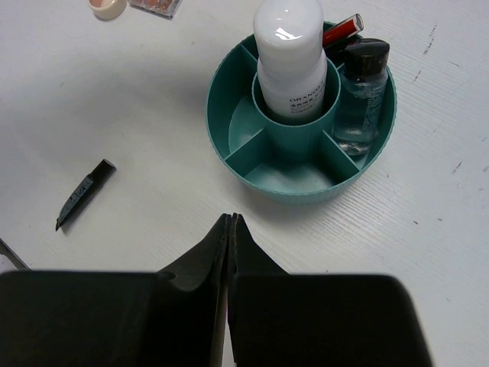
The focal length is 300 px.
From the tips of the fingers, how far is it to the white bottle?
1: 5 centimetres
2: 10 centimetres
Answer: 2
